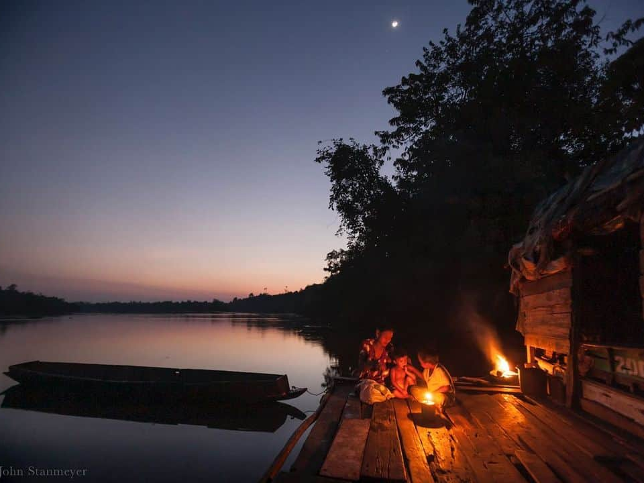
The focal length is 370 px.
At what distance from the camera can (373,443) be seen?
515 cm

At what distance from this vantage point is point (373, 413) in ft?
22.1

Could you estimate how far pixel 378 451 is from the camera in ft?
15.9

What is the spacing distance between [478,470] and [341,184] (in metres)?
21.5

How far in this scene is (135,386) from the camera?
53.3 ft

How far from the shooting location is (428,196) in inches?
932

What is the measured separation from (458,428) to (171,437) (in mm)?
12028

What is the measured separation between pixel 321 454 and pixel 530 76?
1655 cm

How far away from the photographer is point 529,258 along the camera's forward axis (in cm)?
750

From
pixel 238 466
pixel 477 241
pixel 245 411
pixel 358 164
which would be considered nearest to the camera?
pixel 238 466

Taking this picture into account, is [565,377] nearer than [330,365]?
Yes

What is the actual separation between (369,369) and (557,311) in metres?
4.48

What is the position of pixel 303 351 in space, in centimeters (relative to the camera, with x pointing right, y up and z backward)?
(-193, -1191, -4019)

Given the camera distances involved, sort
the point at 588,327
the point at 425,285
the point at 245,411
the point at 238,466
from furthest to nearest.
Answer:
the point at 425,285, the point at 245,411, the point at 238,466, the point at 588,327

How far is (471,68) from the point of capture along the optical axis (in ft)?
53.7

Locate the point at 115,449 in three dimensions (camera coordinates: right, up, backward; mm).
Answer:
(-7128, -7176, -13106)

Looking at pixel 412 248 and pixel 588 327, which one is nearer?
pixel 588 327

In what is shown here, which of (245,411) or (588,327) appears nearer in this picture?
(588,327)

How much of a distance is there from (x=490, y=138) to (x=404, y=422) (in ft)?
47.6

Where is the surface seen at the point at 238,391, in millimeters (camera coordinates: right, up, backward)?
(-3260, -5895, -14734)

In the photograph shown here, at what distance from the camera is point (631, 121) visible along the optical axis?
14.4m

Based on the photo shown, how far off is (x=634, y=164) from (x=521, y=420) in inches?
170

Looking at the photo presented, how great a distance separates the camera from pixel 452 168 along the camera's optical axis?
2070 centimetres
